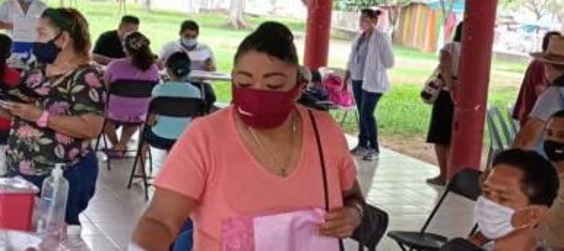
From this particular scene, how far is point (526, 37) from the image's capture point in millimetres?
41071

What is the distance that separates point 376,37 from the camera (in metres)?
10.6

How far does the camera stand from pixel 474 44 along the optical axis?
8.73m

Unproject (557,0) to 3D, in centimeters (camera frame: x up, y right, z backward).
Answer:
(645, 1407, -4874)

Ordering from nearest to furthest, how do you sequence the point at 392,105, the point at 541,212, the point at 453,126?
the point at 541,212
the point at 453,126
the point at 392,105

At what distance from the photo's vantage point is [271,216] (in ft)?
7.51

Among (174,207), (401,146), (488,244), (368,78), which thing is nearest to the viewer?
(174,207)

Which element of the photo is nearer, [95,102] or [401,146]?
[95,102]

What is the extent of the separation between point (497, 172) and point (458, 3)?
39867 millimetres

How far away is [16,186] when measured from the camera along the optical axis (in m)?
3.56

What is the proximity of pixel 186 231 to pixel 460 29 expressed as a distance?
5401 mm

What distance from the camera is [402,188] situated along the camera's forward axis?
29.3ft

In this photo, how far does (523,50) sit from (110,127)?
3149 centimetres

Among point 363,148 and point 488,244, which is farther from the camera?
point 363,148

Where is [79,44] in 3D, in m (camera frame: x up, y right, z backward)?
(0.37, -0.91, -4.64)

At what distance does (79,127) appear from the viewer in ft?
14.4

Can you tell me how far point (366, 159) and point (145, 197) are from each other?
312cm

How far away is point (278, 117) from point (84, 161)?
247 centimetres

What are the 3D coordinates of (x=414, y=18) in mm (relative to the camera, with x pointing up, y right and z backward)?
(3751, 4592, -33747)

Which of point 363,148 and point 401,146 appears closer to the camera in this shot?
point 363,148

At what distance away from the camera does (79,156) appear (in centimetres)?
459

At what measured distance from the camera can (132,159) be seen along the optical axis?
30.7ft

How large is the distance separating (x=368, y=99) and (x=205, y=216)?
8.24 metres
